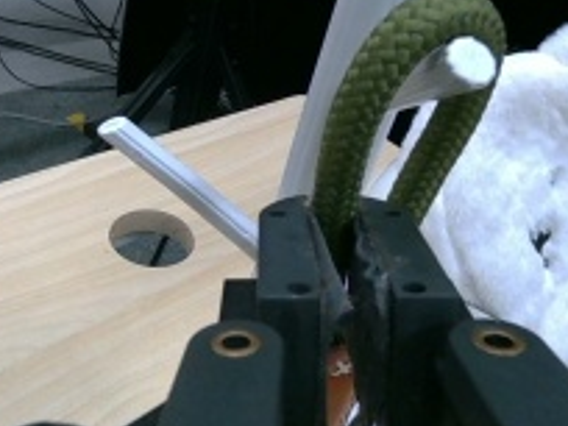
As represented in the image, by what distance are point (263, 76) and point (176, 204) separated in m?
1.12

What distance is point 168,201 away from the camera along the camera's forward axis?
38.7 cm

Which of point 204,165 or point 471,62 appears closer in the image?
point 471,62

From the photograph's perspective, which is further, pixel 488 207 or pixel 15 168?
pixel 15 168

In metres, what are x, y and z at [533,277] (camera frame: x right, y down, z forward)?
(0.101, 0.026, 0.246)

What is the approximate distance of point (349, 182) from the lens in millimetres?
103

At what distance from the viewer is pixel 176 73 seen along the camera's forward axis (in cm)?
146.0

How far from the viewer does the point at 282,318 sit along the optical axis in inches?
3.09

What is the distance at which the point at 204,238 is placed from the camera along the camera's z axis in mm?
370

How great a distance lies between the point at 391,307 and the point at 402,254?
1.2cm

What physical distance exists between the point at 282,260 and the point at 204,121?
1.52 metres

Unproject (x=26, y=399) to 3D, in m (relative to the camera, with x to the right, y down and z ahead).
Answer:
(-0.111, 0.080, 0.260)

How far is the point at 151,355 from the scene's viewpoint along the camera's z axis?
0.964 feet

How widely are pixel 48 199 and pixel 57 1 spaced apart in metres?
2.02

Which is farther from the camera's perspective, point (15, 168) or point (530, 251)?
point (15, 168)

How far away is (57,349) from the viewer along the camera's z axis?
283 millimetres

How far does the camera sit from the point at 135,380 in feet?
0.92

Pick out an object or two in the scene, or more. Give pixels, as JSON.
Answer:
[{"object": "short white peg", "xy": [469, 59]}]
